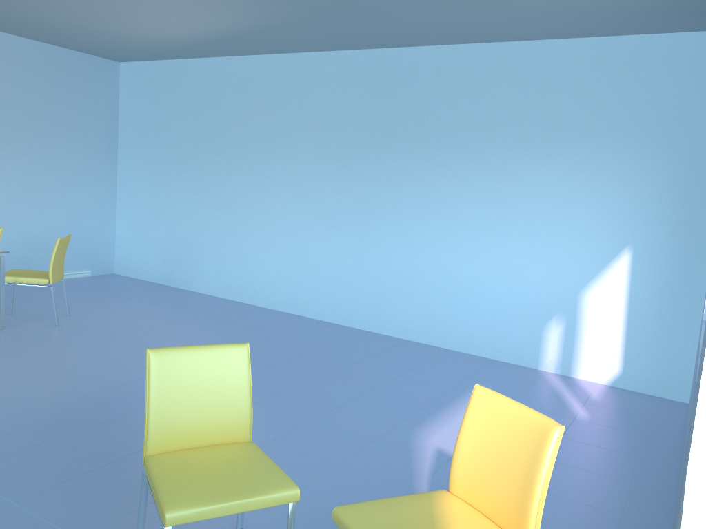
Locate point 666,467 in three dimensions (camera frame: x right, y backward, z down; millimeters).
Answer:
(1561, -3045, 1011)

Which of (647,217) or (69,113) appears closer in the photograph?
(647,217)

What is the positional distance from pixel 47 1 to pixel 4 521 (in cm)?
405

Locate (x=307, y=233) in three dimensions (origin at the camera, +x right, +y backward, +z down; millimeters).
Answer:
(-426, -5770, -296)

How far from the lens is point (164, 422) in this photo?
1.96m

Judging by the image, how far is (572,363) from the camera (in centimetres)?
449

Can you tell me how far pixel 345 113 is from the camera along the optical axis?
5.57 meters

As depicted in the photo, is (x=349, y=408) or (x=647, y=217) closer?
(x=349, y=408)

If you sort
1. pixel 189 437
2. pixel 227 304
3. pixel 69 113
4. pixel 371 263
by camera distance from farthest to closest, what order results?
1. pixel 69 113
2. pixel 227 304
3. pixel 371 263
4. pixel 189 437

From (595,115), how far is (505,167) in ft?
2.44

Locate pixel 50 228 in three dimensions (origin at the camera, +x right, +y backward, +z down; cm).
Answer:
(-329, -665, -39)

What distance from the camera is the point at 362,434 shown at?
10.4 ft

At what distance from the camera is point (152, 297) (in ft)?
20.3

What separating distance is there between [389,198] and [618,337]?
83.8 inches

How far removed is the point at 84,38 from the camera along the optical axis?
5980 mm

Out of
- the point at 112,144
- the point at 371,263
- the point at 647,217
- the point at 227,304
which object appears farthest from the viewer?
the point at 112,144

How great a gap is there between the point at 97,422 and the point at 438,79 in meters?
3.71

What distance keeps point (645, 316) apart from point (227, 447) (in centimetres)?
331

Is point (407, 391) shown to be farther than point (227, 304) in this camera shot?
No

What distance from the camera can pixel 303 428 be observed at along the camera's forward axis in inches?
126

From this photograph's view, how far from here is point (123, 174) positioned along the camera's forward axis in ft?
23.7

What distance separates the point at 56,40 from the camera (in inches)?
242

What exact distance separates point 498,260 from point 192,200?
11.4 feet
